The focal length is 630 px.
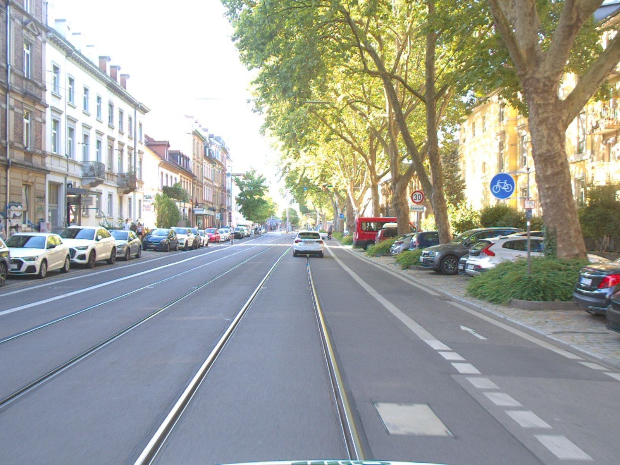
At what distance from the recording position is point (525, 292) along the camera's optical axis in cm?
1407

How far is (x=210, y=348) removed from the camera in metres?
8.05

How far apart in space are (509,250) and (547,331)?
760 cm

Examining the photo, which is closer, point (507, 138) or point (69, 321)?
point (69, 321)

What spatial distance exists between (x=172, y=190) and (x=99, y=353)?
63076 millimetres

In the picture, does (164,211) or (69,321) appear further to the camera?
(164,211)

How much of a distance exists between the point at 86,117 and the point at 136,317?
36599 mm

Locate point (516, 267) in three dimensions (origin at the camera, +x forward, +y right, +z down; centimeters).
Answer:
(1530, 504, 81)

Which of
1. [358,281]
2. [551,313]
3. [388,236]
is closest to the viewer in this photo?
[551,313]

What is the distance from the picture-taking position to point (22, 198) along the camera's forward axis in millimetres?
33187

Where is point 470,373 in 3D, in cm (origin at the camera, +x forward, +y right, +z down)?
(702, 180, 151)

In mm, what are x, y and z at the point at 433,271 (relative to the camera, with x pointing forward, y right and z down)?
(25168, 4982, 1478)

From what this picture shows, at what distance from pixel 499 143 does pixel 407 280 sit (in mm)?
34064

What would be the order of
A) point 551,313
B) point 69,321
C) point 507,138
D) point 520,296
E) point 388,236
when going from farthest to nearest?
point 507,138
point 388,236
point 520,296
point 551,313
point 69,321

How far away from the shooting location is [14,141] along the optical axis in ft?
106

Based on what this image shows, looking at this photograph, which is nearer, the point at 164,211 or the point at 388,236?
the point at 388,236

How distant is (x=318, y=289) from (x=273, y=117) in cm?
3171

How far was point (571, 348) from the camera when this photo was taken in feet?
30.9

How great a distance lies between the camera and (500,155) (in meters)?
51.7

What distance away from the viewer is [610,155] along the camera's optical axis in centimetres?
3523

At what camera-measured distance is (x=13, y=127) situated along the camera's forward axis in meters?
32.1

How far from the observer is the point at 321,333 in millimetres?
9418

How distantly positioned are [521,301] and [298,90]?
479 inches
